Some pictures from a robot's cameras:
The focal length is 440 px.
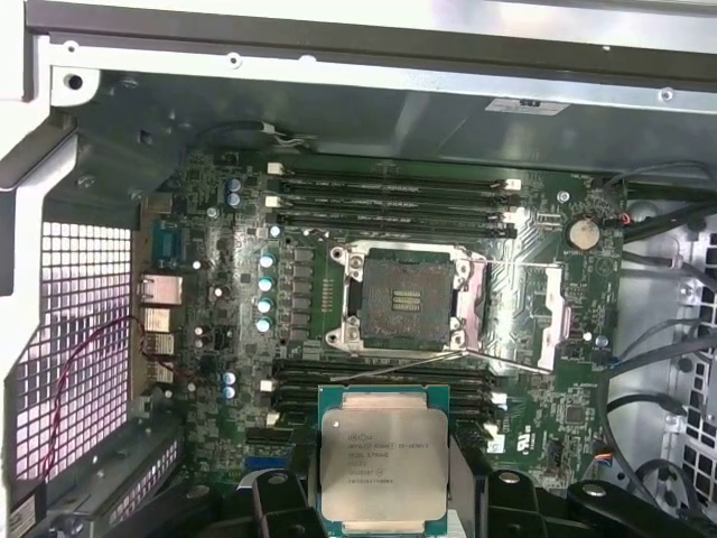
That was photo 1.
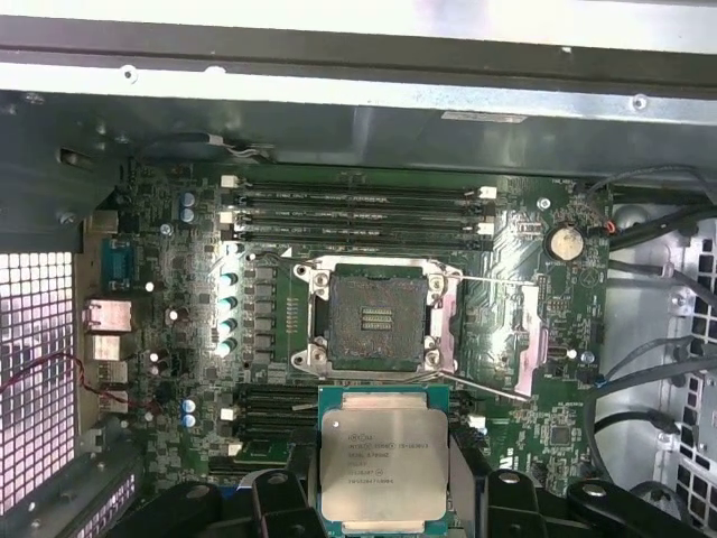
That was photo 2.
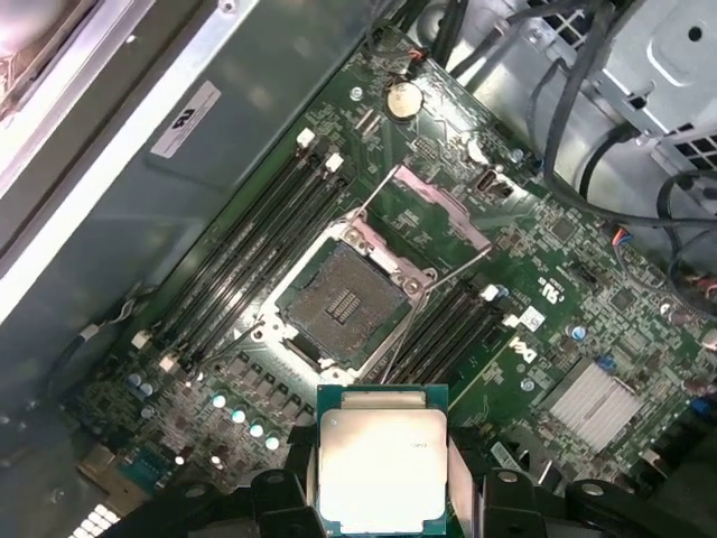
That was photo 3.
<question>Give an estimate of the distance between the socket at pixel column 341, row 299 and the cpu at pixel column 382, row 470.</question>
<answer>13.4cm</answer>
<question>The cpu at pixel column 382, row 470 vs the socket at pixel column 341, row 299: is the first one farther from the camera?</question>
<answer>no</answer>
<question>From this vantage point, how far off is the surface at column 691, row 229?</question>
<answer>27.2cm</answer>
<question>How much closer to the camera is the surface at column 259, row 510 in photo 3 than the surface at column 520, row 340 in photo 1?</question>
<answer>20.6cm</answer>
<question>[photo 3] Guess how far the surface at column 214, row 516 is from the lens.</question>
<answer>9.7cm</answer>
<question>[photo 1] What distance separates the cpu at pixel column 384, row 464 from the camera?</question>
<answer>14.4cm</answer>
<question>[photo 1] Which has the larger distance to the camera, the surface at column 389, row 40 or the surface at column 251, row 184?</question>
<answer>the surface at column 251, row 184</answer>
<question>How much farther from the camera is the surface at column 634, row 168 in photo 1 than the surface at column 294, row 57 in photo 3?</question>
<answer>8.3cm</answer>
